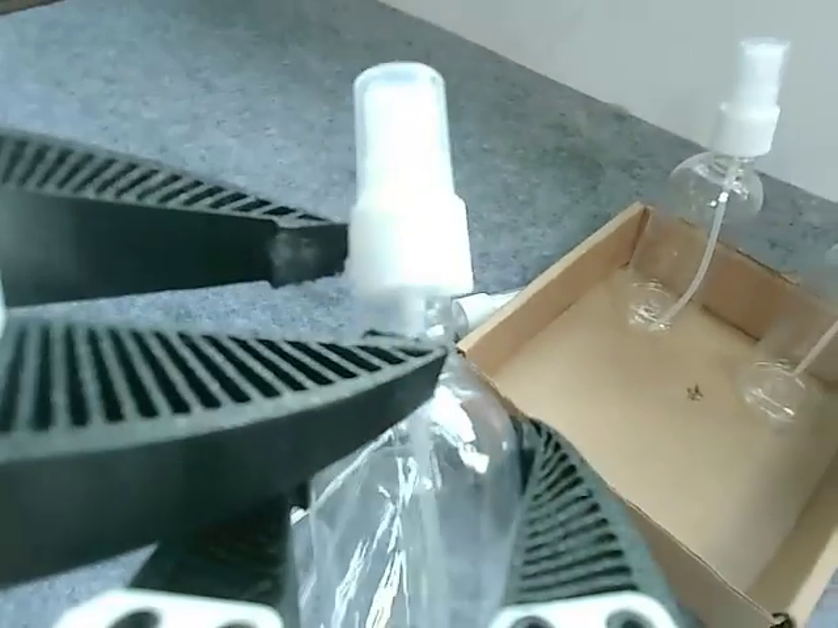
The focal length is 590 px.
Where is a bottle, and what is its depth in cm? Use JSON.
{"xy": [714, 190], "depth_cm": 25.5}
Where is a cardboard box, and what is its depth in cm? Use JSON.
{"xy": [731, 497], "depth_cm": 25.5}
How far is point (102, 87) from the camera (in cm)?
45.2
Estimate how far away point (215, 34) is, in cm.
51.4
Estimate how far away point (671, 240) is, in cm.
30.1
